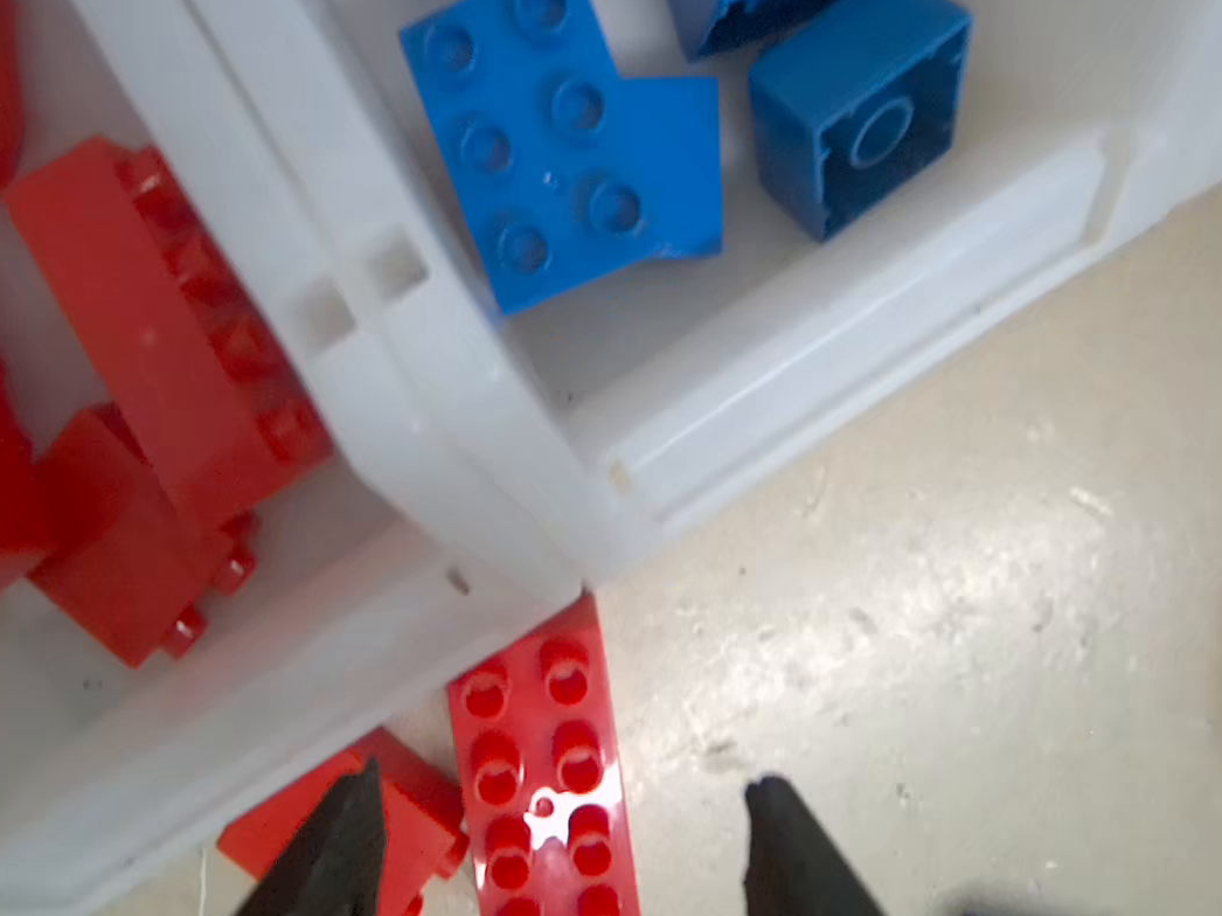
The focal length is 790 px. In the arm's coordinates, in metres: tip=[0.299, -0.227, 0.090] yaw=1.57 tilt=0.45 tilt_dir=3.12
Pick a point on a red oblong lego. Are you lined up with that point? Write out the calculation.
Red oblong lego: pixel (539, 706)
Spot straight below the gripper: (560, 654)
Offset right in the picture: about -0.004 m
Offset up in the picture: about -0.010 m
Picture right, in the arm's axes = (cos(yaw), sin(yaw)) = (cos(1.57), sin(1.57)) = (0.001, 1.000)
Picture up, in the arm's axes = (-sin(yaw), cos(yaw)) = (-1.000, 0.001)
Move = offset right * picture right + offset up * picture up = -0.004 * (0.001, 1.000) + (-0.010) * (-1.000, 0.001) = (0.010, -0.004) m
Goal = tip + move = (0.299, -0.227) + (0.010, -0.004) = (0.309, -0.231) m
Length of the move = sqrt(0.010^2 + (-0.004)^2) = 0.011 m
Lined up (within 0.02 m)? 0.011 < 0.02, so yes
